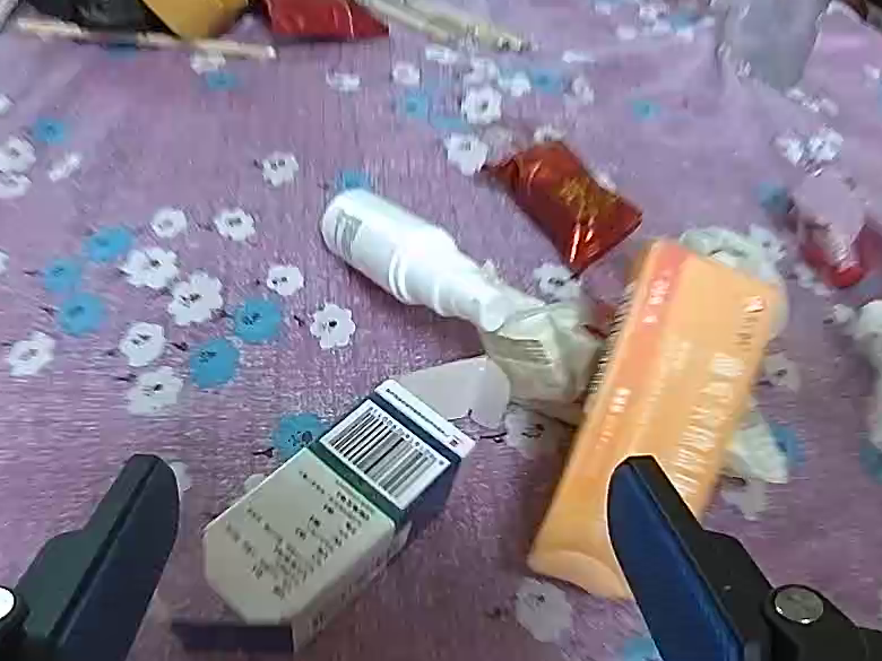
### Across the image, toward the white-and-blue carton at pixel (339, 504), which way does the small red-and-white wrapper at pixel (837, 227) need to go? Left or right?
Left.

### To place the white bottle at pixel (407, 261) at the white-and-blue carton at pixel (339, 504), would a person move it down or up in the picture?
Down.

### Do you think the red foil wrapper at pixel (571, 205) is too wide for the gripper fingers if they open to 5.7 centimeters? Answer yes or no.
No.

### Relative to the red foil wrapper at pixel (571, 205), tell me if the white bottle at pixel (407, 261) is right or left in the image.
Left.

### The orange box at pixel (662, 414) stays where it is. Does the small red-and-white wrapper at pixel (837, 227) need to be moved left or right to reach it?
Left.

